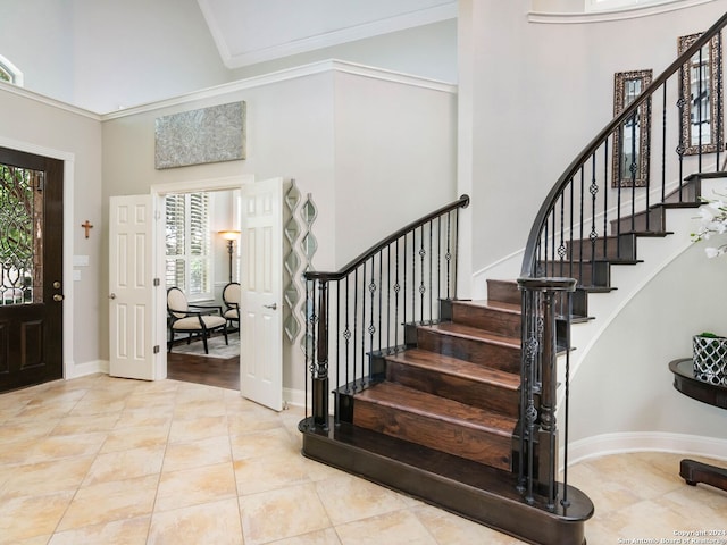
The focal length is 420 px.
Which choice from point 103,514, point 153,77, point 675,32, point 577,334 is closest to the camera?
point 103,514

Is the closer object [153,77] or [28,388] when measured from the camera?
[28,388]

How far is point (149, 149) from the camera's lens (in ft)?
15.2

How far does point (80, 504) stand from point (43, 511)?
159 millimetres

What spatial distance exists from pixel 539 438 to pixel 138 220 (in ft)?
14.3

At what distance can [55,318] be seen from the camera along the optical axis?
4.50 meters

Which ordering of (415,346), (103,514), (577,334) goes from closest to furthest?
(103,514) < (577,334) < (415,346)

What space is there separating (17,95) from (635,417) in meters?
6.08

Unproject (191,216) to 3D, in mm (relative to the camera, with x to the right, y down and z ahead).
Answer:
(-2858, -934, 7012)

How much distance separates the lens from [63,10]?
5.23 meters

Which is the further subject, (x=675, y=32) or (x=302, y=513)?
(x=675, y=32)

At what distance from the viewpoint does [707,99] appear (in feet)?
12.7

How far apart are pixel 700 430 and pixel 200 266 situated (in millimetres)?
6778

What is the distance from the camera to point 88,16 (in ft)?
17.8

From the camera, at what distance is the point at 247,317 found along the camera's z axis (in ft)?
13.1

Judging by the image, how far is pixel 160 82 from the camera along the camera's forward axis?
6039 millimetres

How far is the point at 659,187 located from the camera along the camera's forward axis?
161 inches

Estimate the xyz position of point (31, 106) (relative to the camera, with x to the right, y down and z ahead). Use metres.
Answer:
(-3.34, -1.67, 4.24)

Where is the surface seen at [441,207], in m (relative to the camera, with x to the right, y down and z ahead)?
(0.74, -0.62, 4.01)

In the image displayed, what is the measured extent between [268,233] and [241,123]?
118cm

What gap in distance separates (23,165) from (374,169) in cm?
353

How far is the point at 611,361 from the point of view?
9.50 feet
